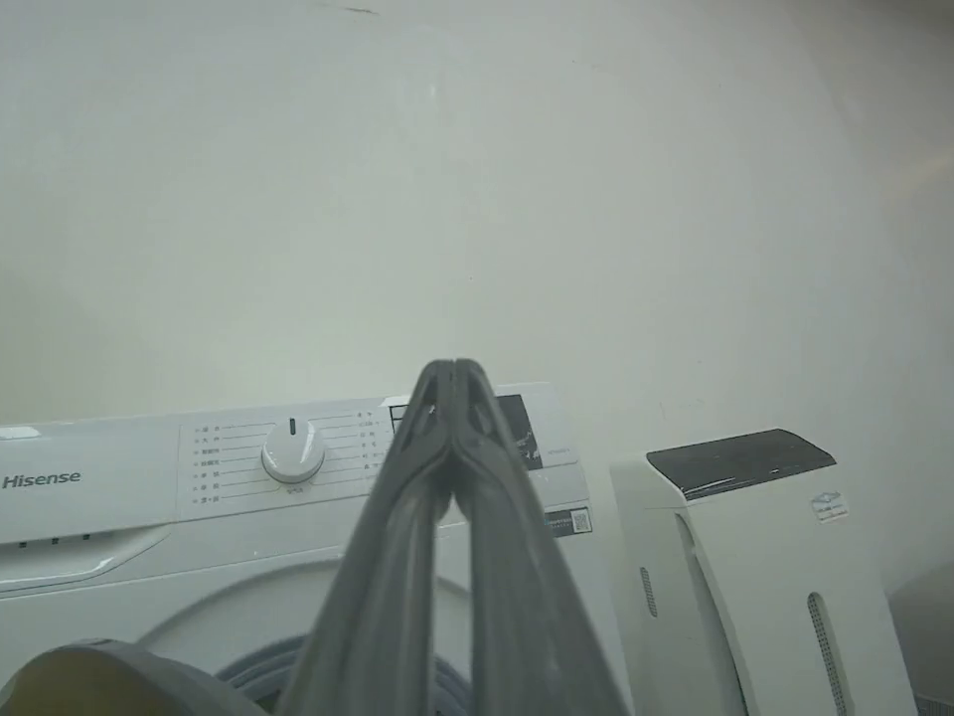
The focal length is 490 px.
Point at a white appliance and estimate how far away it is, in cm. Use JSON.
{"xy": [767, 627], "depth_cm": 71.2}
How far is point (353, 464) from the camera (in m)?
0.486
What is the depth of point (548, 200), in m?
1.207
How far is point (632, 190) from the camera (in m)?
1.280
